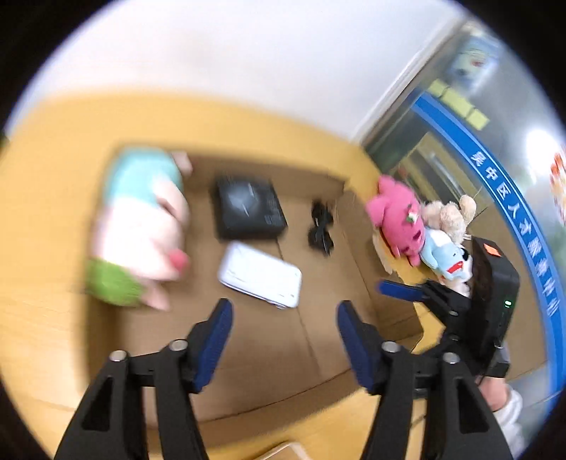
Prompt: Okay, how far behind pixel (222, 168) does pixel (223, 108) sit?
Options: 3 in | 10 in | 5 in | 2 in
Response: 10 in

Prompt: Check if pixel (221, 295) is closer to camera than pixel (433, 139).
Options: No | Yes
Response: Yes

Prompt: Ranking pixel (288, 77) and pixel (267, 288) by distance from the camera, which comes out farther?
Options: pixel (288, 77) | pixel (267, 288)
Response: pixel (288, 77)

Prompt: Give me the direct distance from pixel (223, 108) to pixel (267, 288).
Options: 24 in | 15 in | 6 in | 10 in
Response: 24 in

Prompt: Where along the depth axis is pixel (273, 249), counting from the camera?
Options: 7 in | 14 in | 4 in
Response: 14 in

